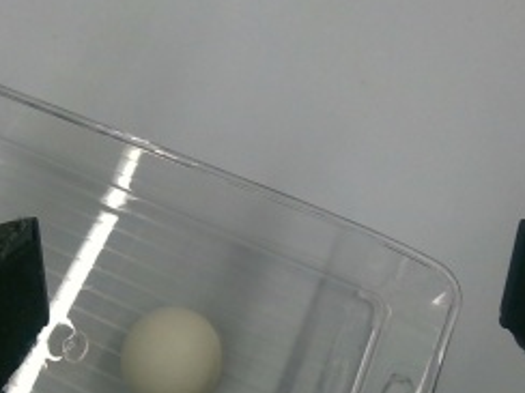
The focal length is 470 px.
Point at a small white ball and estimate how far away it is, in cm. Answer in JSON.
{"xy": [171, 357], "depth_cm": 19.1}
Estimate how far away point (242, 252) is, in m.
0.232
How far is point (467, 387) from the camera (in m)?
0.216
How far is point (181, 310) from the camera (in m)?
0.206
